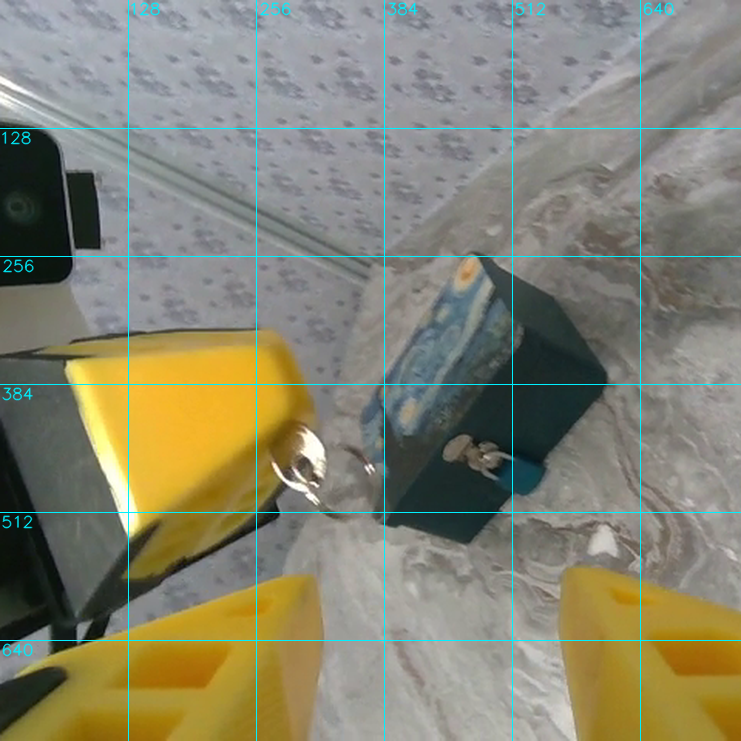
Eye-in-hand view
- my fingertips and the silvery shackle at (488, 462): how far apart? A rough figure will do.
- My estimate: 29 cm.
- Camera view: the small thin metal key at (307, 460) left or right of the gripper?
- Confirmed: left.
